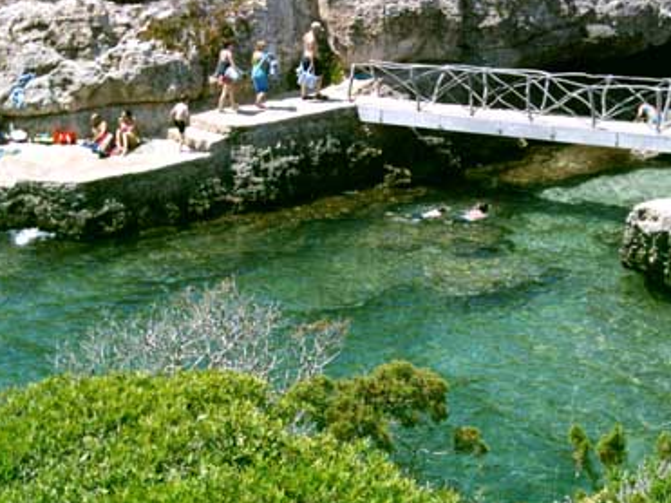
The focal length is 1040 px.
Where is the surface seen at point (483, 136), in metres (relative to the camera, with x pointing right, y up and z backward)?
(3.80, 2.94, -26.46)

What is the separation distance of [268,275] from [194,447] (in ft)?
34.8

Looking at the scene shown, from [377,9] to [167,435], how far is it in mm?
17808

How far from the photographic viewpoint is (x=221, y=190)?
22.3m

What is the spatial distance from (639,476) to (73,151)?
16.9 meters

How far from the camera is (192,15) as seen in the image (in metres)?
24.2

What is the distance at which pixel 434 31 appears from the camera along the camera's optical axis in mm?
25134

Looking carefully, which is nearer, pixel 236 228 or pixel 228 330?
pixel 228 330

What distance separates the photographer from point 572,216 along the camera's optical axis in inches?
864

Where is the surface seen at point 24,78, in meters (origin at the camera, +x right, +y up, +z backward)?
(-7.10, 3.95, -23.69)

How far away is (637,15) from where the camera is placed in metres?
27.8

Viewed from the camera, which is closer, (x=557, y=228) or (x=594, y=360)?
(x=594, y=360)

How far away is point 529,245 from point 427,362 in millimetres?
5659

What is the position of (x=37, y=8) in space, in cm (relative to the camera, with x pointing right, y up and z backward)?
(-704, 574, -2444)

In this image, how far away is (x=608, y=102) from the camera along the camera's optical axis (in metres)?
27.8

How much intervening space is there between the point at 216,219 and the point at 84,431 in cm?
1369

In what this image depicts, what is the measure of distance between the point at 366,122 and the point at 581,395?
11201 millimetres

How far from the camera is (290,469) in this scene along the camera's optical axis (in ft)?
26.3

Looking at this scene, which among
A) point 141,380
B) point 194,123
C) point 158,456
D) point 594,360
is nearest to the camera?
point 158,456

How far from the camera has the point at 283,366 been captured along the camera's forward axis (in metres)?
14.7

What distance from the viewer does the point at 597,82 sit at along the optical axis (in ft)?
95.3

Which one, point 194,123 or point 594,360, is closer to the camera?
point 594,360

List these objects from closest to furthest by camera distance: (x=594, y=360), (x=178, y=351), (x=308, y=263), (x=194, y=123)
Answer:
1. (x=178, y=351)
2. (x=594, y=360)
3. (x=308, y=263)
4. (x=194, y=123)
